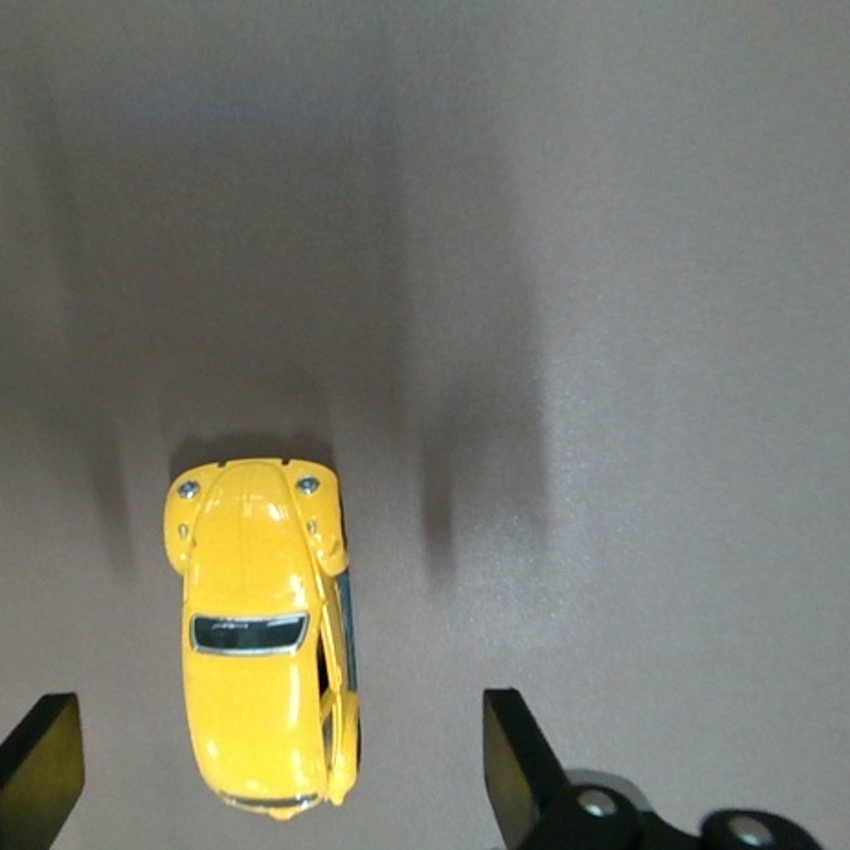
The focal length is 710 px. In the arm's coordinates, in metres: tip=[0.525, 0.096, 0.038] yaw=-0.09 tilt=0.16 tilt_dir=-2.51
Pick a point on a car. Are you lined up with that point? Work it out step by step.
Car: pixel (268, 636)
Going straight down, the gripper lands at: (284, 701)
Offset right in the picture ≈ -0.003 m
Offset up in the picture ≈ 0.016 m
Picture right, in the arm's axes = (cos(yaw), sin(yaw)) = (cos(-0.09), sin(-0.09)) = (0.996, -0.090)
Picture up, in the arm's axes = (-sin(yaw), cos(yaw)) = (0.090, 0.996)
Move = offset right × picture right + offset up × picture up = -0.003 × (0.996, -0.090) + 0.016 × (0.090, 0.996) = (-0.002, 0.016) m
Goal = tip + move = (0.525, 0.096) + (-0.002, 0.016) = (0.523, 0.112) m
Distance to move = √((-0.002)² + 0.016²) = 0.016 m
Lined up (within 0.02 m)? 0.016 < 0.02, so yes
